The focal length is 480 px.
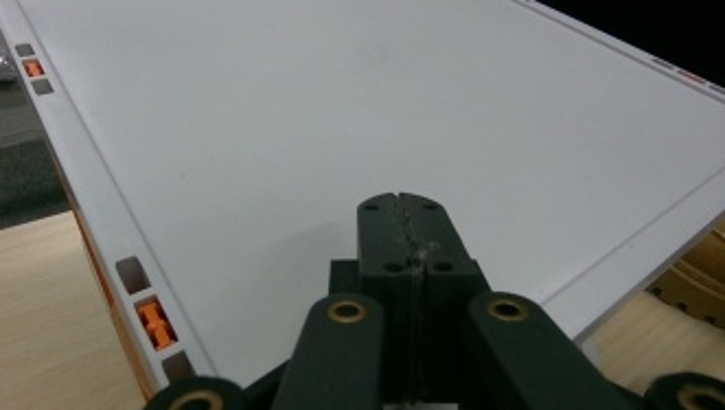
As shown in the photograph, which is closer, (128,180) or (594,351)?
(128,180)

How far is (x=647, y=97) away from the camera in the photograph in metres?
0.20

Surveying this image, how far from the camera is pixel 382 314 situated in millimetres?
69

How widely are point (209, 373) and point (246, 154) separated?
2.72 inches

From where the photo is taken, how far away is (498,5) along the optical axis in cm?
25.2

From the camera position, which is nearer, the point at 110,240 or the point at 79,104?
the point at 110,240

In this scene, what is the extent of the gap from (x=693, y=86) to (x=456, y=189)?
150 mm

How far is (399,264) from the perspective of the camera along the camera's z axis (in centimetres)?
7.8

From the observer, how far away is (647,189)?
14.8cm

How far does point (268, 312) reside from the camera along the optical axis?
0.279 ft

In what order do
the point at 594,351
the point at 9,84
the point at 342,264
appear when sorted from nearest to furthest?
the point at 342,264 < the point at 594,351 < the point at 9,84

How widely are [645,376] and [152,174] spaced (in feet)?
1.04

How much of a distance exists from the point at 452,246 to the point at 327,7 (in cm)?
17.4

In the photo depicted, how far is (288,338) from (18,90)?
177.9cm

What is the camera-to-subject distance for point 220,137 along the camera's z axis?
0.14m

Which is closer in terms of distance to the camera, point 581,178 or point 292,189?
point 292,189

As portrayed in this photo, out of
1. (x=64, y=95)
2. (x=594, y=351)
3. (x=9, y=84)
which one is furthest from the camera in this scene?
(x=9, y=84)

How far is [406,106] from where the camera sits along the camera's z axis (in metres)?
0.17

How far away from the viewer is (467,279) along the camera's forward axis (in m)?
0.07

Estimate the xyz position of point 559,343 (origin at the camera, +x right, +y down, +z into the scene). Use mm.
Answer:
(26, 18, 63)

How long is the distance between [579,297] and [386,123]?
0.08m

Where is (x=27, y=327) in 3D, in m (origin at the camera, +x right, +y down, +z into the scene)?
(-0.190, 0.069, 0.266)

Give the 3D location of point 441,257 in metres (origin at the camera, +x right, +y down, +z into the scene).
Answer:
(0.013, 0.009, 0.080)
